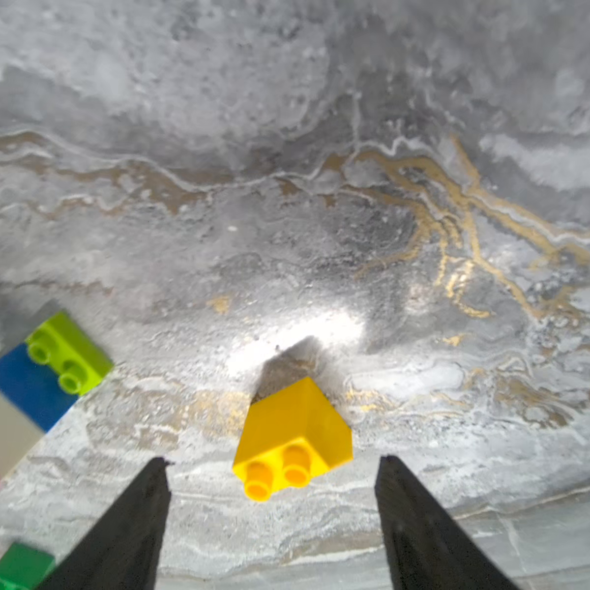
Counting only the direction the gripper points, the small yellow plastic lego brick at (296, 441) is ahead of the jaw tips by 1.4cm.
